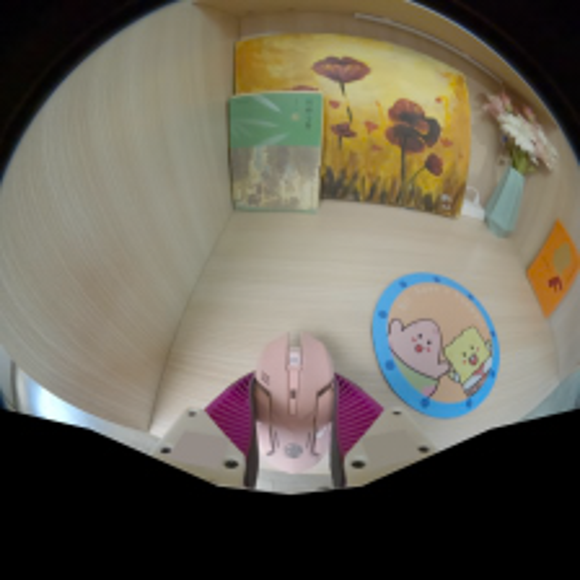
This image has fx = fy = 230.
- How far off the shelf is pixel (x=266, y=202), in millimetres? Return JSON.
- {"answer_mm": 18}
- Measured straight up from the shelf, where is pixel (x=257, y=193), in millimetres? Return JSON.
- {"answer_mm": 37}
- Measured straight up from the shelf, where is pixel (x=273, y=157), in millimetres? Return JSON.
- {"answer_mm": 105}
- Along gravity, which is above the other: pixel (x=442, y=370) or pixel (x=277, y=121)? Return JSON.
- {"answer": "pixel (x=277, y=121)"}
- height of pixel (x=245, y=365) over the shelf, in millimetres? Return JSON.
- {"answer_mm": 0}
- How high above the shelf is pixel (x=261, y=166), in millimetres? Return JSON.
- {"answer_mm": 89}
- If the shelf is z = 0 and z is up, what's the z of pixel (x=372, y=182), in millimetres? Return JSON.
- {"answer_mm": 52}
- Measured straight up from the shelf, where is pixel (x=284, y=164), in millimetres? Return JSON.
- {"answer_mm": 92}
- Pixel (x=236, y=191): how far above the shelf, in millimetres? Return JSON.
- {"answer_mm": 42}
